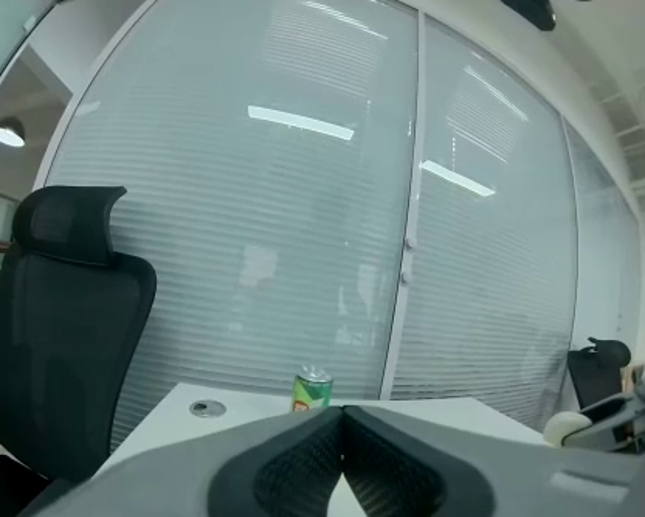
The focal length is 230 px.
[INFO] the point at (445, 261) range from camera: 652 mm.
[INFO] the point at (484, 280) depth from viewpoint: 676 mm.
[INFO] the point at (458, 131) distance to camera: 736 mm.
[INFO] which nearer the point at (465, 247) vs the point at (160, 395): The point at (160, 395).
[INFO] the point at (203, 294) depth (from camera): 532 mm.
[INFO] point-to-point distance the point at (484, 280)–the point at (465, 247): 135 mm.
[INFO] the point at (341, 230) distance from viewpoint: 609 mm.
